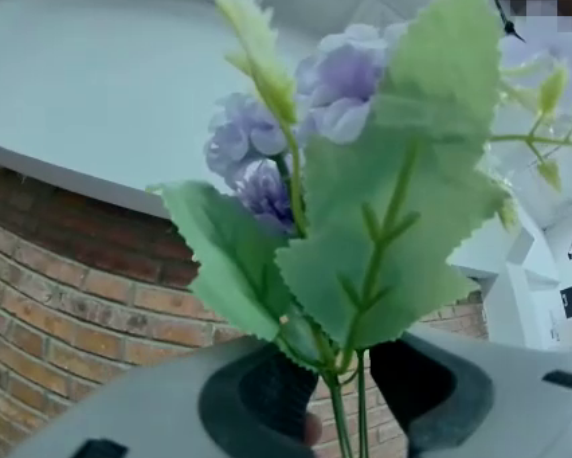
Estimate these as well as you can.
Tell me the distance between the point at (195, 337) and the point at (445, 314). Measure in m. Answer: 0.887 m
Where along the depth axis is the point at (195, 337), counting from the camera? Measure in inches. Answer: 16.2 in
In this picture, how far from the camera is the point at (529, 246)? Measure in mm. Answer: 701 mm
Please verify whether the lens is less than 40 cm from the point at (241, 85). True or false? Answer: False
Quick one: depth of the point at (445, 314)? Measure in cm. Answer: 63.9 cm
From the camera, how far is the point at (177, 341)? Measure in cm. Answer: 39.8 cm
